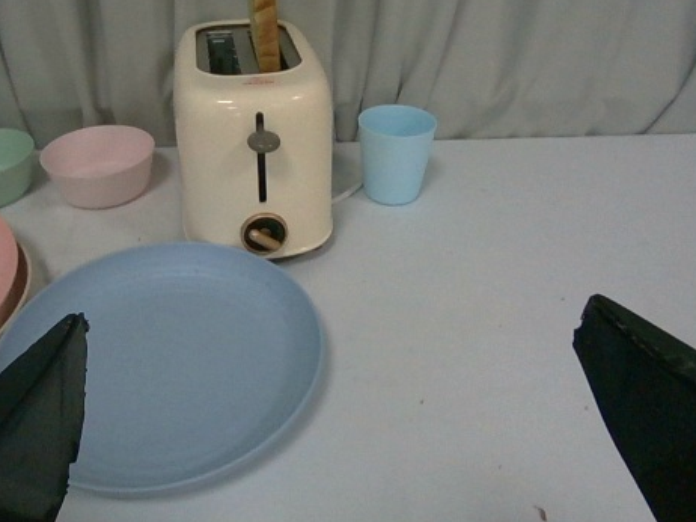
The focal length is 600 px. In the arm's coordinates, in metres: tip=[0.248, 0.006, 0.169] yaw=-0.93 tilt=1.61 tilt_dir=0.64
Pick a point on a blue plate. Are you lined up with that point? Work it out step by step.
Blue plate: at (163, 356)
Where the gripper would land if lowered straight down: below the image
Gap right in the image ≈ -0.086 m
Gap up in the image ≈ 0.250 m
Image right, in the arm's axes = (cos(yaw), sin(yaw)) = (cos(-0.93), sin(-0.93)) = (0.598, -0.802)
Image up, in the arm's axes = (-sin(yaw), cos(yaw)) = (0.802, 0.598)
Move = gap right × image right + gap up × image up = -0.086 × (0.598, -0.802) + 0.250 × (0.802, 0.598) = (0.149, 0.218) m
New position = tip + move = (0.248, 0.006) + (0.149, 0.218) = (0.397, 0.224) m
Distance to move = √(0.149² + 0.218²) = 0.264 m
Lined up (within 0.02 m)? 0.264 ≥ 0.02, so no
